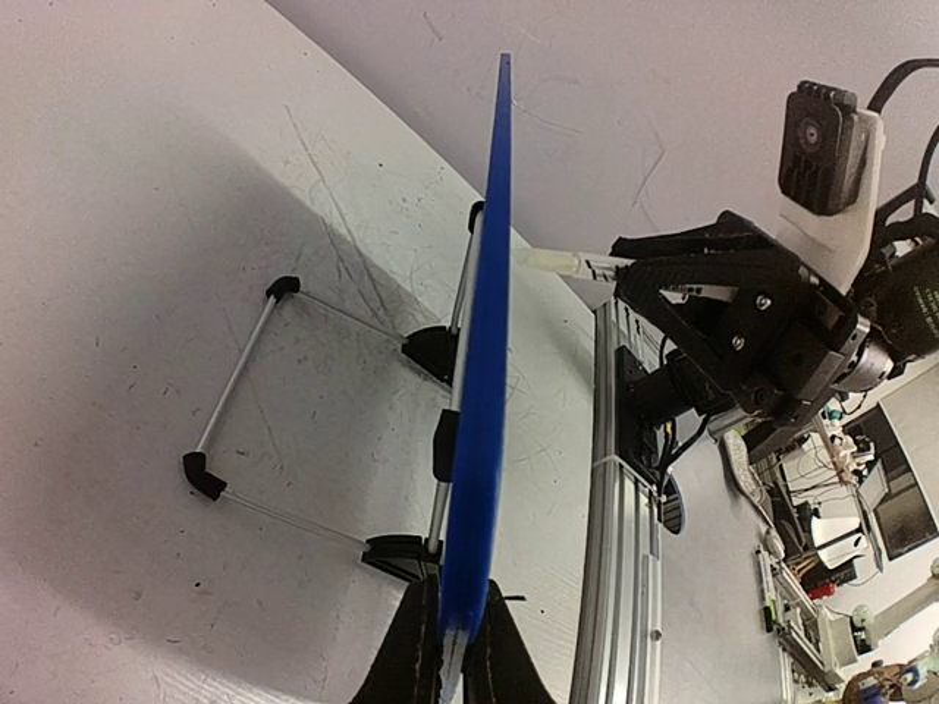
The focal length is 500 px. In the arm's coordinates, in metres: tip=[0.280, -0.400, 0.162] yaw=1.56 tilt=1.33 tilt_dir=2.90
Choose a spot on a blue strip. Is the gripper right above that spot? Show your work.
Blue strip: pixel (484, 352)
Where the gripper would land: (222, 649)
Offset right in the image ≈ -0.028 m (measured in the arm's xy plane; from this camera angle, the point appears right of the landing spot)
Offset up in the image ≈ 0.024 m
Image right, in the arm's axes = (cos(yaw), sin(yaw)) = (cos(1.56), sin(1.56)) = (0.011, 1.000)
Image up, in the arm's axes = (-sin(yaw), cos(yaw)) = (-1.000, 0.011)
Move = offset right × image right + offset up × image up = -0.028 × (0.011, 1.000) + 0.024 × (-1.000, 0.011) = (-0.024, -0.028) m
New position = tip + move = (0.280, -0.400) + (-0.024, -0.028) = (0.256, -0.428) m
Length of the move = √((-0.024)² + (-0.028)²) = 0.037 m
Lined up (within 0.02 m)? 0.037 ≥ 0.02, so no
